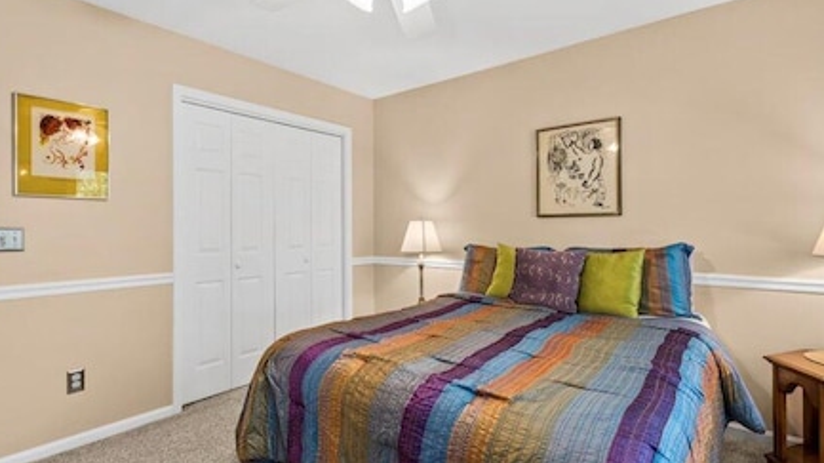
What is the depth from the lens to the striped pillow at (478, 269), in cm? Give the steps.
Edge pixels: (481, 244), (475, 294)
Real size parallel to the image plane ~ 34.2 cm
Size in the image = sqrt((481 - 475)**2 + (294 - 244)**2) = 50 px
Focal length ~ 480 px
Distance from the camera = focal length * real size / size in the image = 480 * 34.2 / 50 = 328.3 cm
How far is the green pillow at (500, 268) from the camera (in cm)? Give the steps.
Edge pixels: (509, 245), (497, 298)
Real size parallel to the image plane ~ 34.7 cm
Size in the image = sqrt((509 - 497)**2 + (298 - 245)**2) = 54 px
Distance from the camera = focal length * real size / size in the image = 480 * 34.7 / 54 = 308.4 cm
